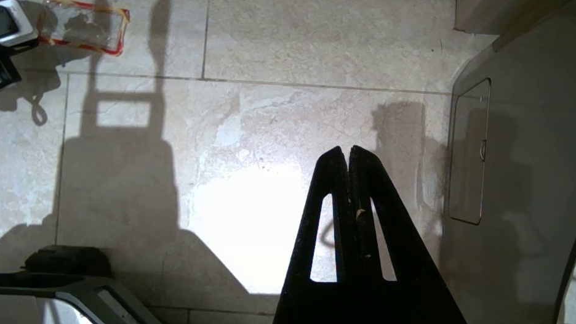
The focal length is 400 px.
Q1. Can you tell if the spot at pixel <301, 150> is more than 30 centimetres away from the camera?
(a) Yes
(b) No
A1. a

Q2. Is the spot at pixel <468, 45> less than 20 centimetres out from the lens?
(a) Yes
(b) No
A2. b

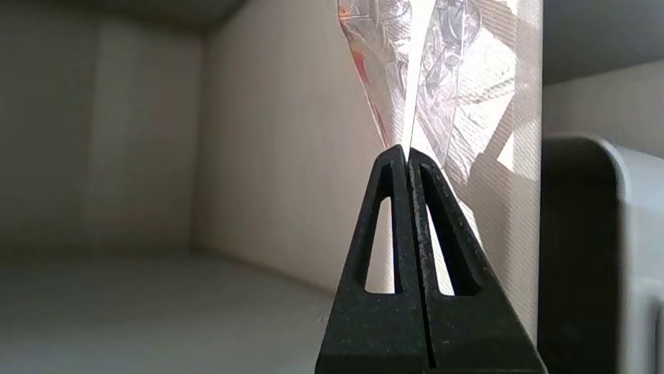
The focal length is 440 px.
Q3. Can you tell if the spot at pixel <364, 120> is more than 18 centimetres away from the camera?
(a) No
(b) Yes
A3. b

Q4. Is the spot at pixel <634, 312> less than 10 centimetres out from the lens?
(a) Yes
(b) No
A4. b

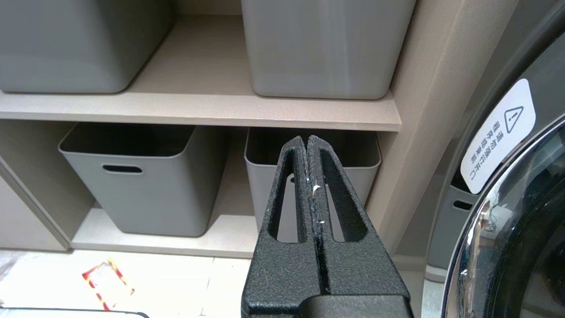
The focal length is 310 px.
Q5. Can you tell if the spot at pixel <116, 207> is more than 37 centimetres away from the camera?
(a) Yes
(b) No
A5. a

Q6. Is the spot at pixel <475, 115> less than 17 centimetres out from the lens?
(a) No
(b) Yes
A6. a

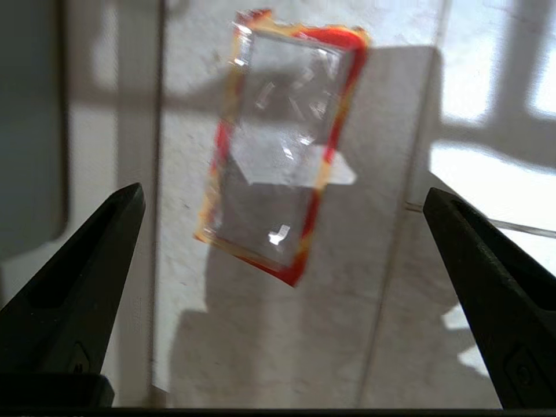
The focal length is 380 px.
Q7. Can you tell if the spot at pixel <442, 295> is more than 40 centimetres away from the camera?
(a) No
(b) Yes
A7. a

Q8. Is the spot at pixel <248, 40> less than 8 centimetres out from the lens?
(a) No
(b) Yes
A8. a

